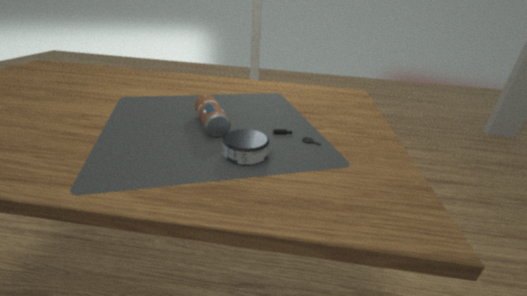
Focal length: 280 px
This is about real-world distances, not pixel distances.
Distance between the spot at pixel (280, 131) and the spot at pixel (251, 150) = 146 millimetres
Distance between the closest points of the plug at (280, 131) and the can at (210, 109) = 93 millimetres
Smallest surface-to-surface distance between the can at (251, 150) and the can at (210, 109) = 35 millimetres
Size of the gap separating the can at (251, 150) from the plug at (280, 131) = 63 millimetres
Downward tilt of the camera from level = 28 degrees
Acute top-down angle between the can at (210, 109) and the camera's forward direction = 23 degrees
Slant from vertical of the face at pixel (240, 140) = 90 degrees
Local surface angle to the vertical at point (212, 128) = 0 degrees
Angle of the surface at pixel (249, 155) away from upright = 1 degree
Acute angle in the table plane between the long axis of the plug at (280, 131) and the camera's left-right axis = 7 degrees
